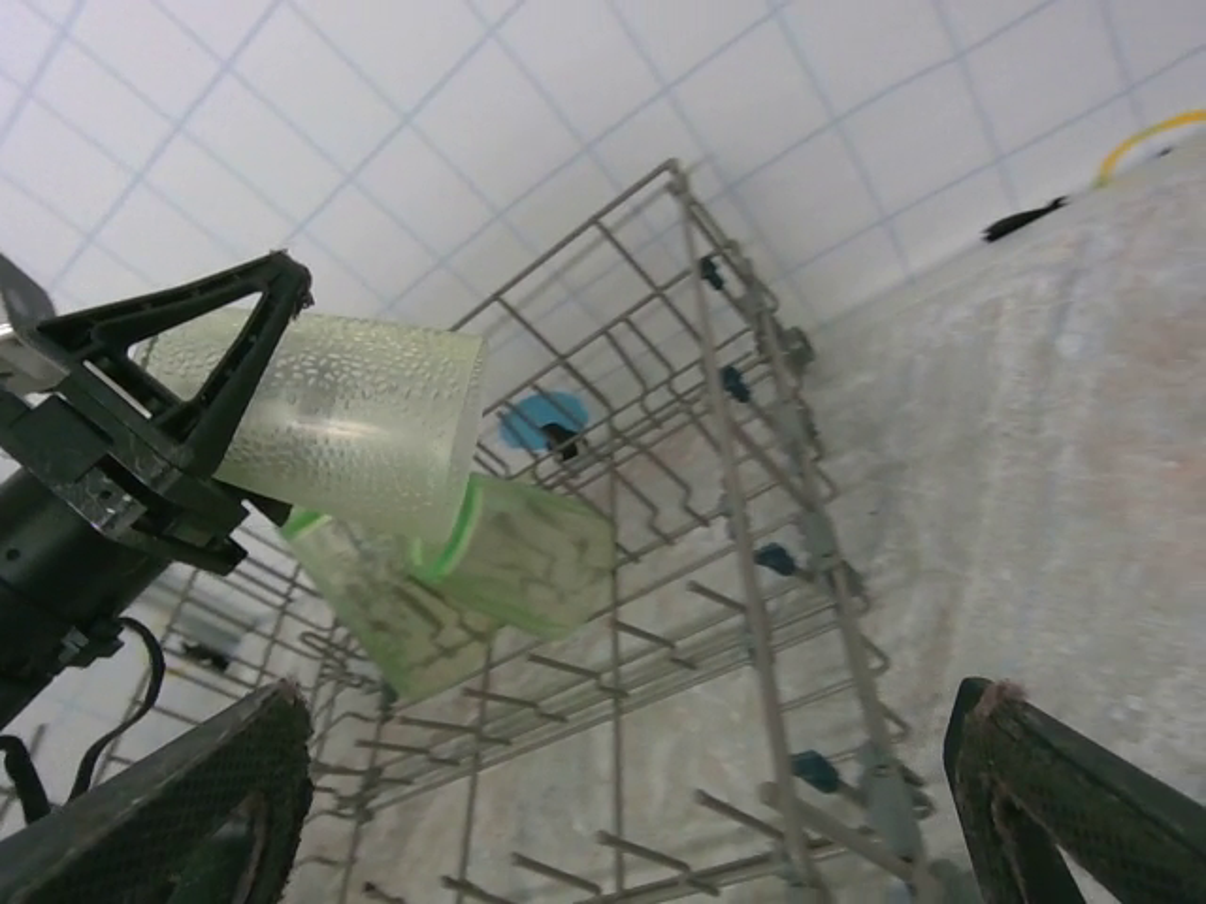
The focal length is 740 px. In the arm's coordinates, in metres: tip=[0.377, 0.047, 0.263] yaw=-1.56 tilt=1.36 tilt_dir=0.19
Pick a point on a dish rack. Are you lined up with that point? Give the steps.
Dish rack: pixel (701, 451)
Going straight down, the gripper lands: below the picture
Gap right in the picture ≈ -0.118 m
Gap up in the picture ≈ 0.340 m
Picture right, in the arm's axes = (cos(yaw), sin(yaw)) = (cos(-1.56), sin(-1.56)) = (0.011, -1.000)
Picture up, in the arm's axes = (-sin(yaw), cos(yaw)) = (1.000, 0.011)
Move = gap right × picture right + gap up × picture up = -0.118 × (0.011, -1.000) + 0.340 × (1.000, 0.011) = (0.339, 0.122) m
Target = tip + move = (0.377, 0.047) + (0.339, 0.122) = (0.716, 0.169) m
Distance to move = √(0.339² + 0.122²) = 0.360 m
Lined up (within 0.02 m)? 0.360 ≥ 0.02, so no
